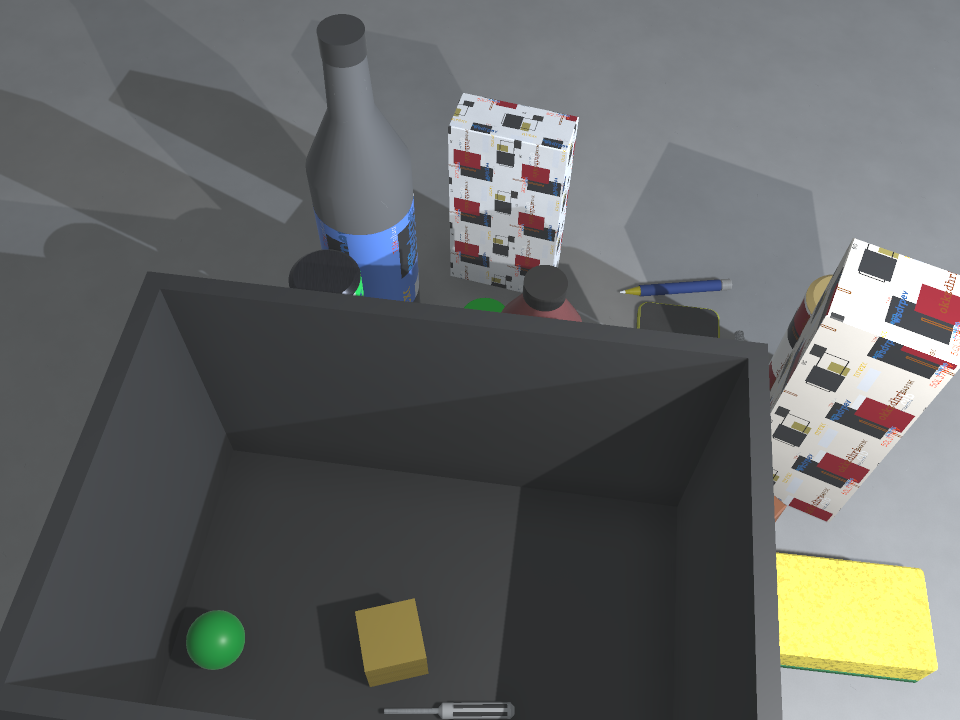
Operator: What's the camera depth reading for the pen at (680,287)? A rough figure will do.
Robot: 84 centimetres
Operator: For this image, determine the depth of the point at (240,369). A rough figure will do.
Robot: 64 centimetres
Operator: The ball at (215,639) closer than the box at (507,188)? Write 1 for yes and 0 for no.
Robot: 1
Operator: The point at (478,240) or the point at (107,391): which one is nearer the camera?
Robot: the point at (107,391)
